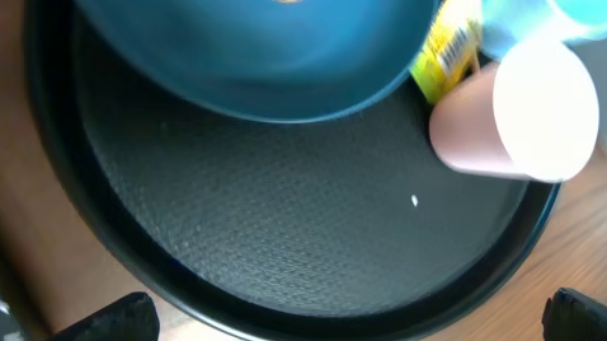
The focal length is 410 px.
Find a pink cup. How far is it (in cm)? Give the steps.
Location: (517, 120)
Opposite edges: (508, 176), (523, 42)
Size in pixels = sqrt((523 - 508)^2 + (176 - 42)^2) = 135 px
Real size: about 7.4 cm
Distance = focal length * real size / size in pixels = 410 * 7.4 / 135 = 22.5 cm
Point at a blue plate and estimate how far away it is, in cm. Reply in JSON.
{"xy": [266, 59], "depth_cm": 25.2}
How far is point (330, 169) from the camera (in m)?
0.266
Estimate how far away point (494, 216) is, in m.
0.312
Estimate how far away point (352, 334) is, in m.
0.255
